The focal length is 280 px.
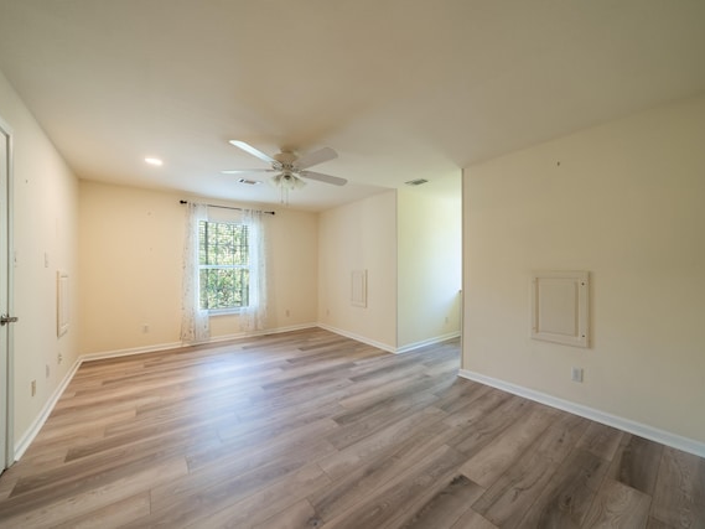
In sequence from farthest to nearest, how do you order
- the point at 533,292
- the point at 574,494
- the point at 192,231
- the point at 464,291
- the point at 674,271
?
the point at 192,231 > the point at 464,291 > the point at 533,292 > the point at 674,271 > the point at 574,494

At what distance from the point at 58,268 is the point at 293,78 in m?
3.12

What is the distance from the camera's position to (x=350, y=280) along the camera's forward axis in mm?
5270

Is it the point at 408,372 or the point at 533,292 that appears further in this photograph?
the point at 408,372

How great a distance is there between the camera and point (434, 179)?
12.5 feet

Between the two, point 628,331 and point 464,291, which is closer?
point 628,331

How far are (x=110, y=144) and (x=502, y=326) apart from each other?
4.37m

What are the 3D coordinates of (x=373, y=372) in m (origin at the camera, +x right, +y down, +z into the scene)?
(0.26, 1.34, 3.50)

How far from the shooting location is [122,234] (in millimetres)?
4164

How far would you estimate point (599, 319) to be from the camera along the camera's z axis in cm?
236

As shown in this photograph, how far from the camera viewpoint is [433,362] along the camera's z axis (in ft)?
12.6

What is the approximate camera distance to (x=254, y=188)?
14.0 feet

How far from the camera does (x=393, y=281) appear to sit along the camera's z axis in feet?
14.3

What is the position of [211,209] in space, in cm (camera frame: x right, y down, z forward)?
(-245, -95, 488)

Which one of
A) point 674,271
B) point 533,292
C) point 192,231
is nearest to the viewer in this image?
point 674,271

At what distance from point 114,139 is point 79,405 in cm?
253

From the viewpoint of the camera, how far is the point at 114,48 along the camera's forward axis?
154 cm

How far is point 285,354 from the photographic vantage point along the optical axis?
13.8 feet

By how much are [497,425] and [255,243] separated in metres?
4.63

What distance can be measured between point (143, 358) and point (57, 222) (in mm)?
2101

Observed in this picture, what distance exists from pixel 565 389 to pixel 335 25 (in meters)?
3.30

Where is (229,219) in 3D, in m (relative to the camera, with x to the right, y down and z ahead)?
(-2.22, -0.81, 5.09)

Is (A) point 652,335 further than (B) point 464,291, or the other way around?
(B) point 464,291
